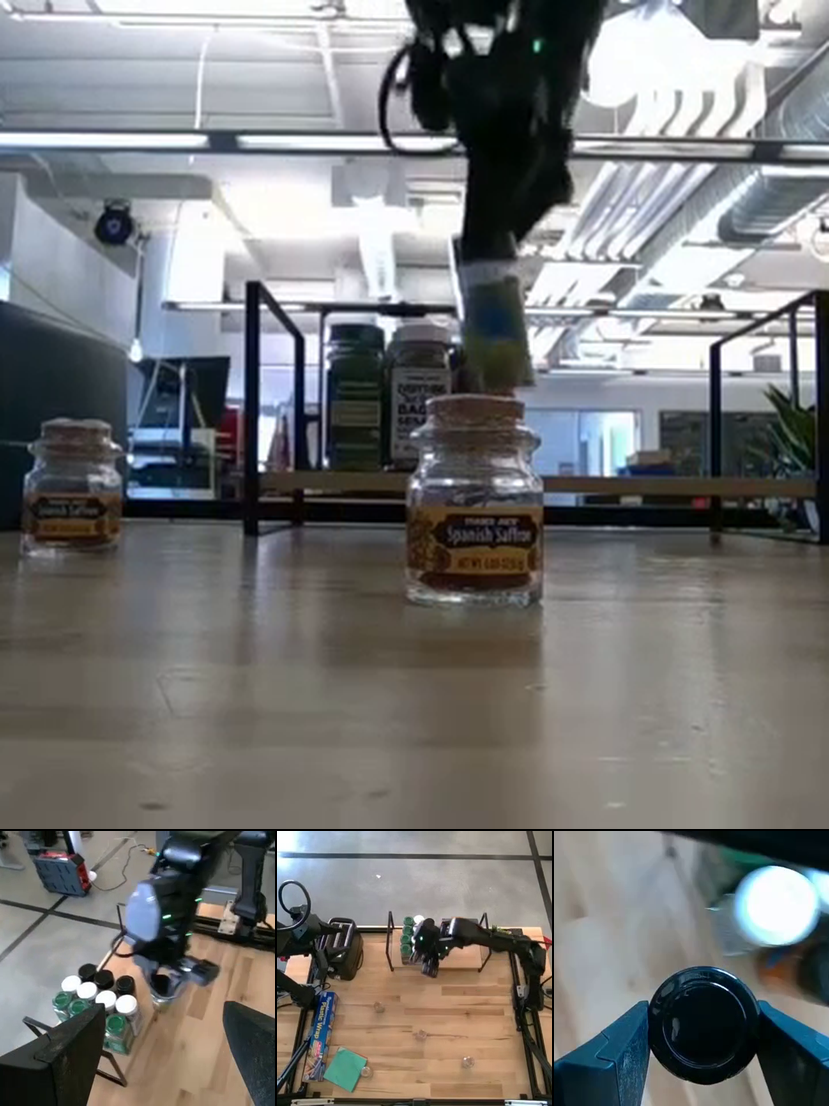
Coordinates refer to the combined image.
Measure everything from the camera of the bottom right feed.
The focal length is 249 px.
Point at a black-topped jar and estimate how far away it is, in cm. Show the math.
Pixel: (702, 1021)
Opposite edges: (697, 1084), (709, 966)
Span in the image = √((709 − 697)² + (1084 − 966)²) = 119 px
True span ≈ 4.5 cm
Distance = focal length × true span / span in the image = 249 × 4.5 / 119 = 9.4 cm
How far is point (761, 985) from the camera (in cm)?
25.2
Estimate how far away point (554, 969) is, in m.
0.29
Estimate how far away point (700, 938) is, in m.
0.29
